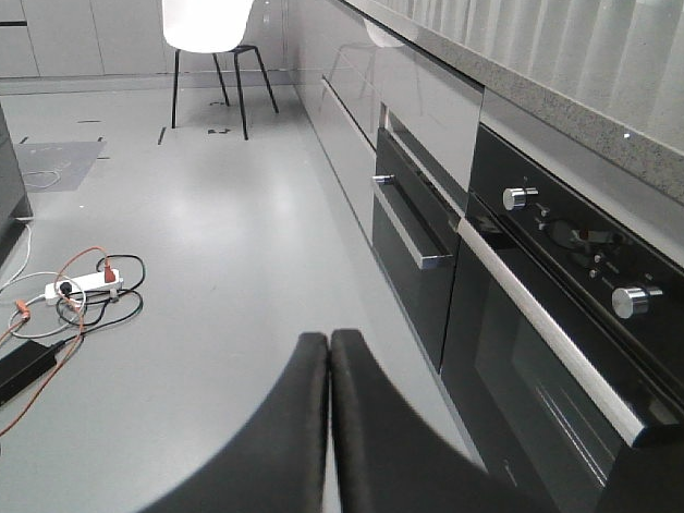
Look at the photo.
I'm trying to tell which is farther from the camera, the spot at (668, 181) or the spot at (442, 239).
The spot at (442, 239) sits farther back.
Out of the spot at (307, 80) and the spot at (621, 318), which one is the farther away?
Probably the spot at (307, 80).
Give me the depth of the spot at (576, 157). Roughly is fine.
Estimated at 64 cm.
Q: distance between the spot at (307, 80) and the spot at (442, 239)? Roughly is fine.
roughly 199 cm
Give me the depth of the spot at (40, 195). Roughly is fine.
That's 223 cm.
